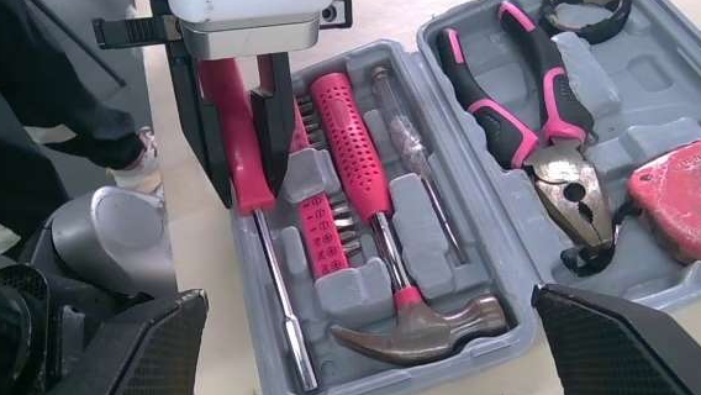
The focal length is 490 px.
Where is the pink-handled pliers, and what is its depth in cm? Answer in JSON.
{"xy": [573, 194], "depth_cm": 21.5}
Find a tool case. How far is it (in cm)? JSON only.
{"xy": [652, 99], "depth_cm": 23.2}
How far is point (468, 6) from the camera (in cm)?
27.5
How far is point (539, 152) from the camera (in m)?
0.227
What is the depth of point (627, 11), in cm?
25.2
